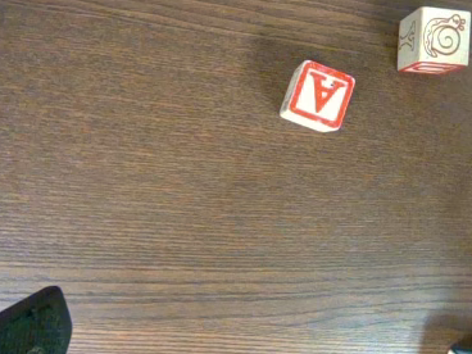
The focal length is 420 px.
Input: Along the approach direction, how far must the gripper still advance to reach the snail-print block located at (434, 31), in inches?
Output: Roughly 6.7in.
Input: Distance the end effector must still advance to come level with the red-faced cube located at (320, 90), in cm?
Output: Roughly 14.6cm.
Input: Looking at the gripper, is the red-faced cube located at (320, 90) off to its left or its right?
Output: Right.
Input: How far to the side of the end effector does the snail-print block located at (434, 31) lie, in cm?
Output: 8.9cm right.
